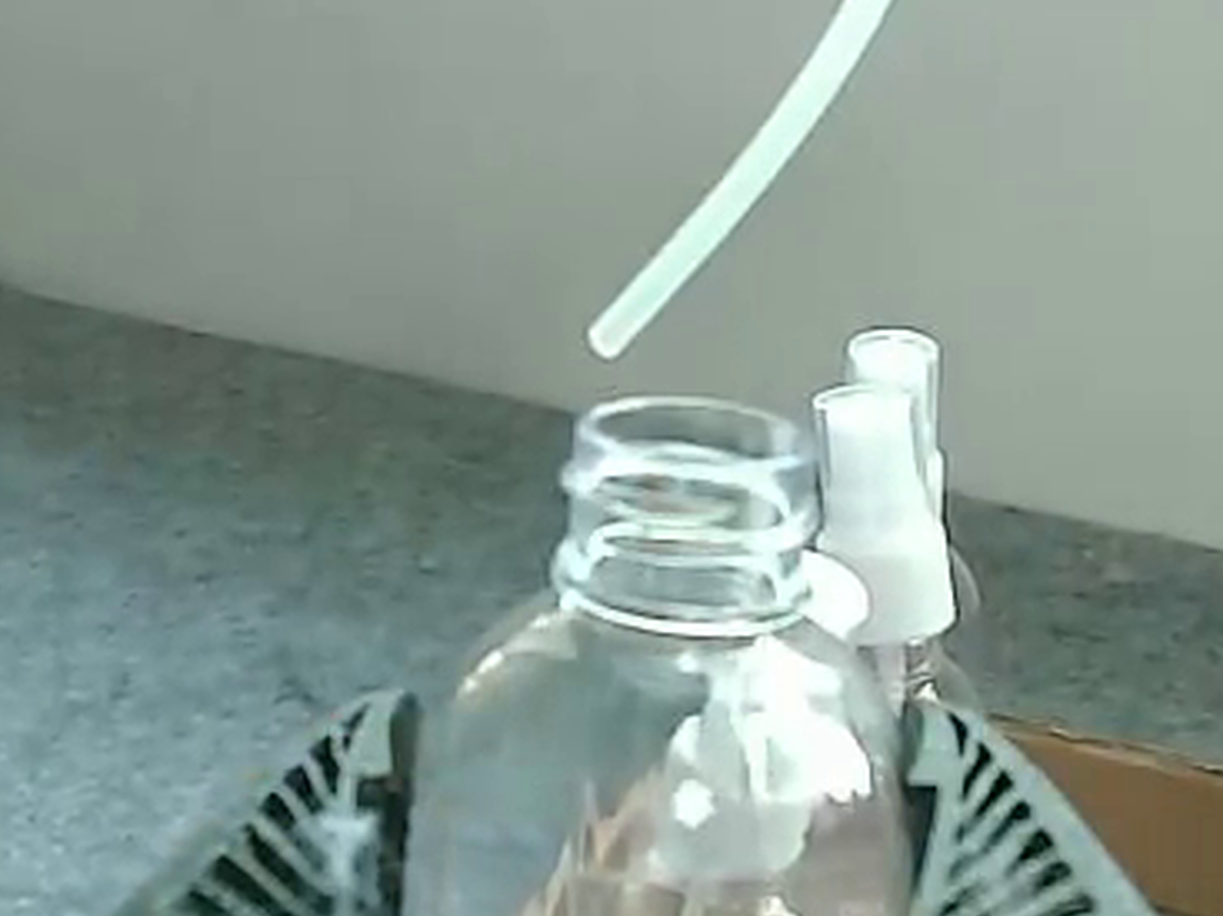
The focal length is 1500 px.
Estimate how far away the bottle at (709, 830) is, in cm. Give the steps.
Real size ≈ 3.7 cm
Edges: (412, 816), (908, 840)
Size in the image = √((908 − 412)² + (840 − 816)²) = 497 px
Depth = focal length × real size ÷ size in the image = 1500 × 3.7 ÷ 497 = 11.2 cm
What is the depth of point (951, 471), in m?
0.523
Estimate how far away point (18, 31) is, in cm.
64.2
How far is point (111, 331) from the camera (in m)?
0.654
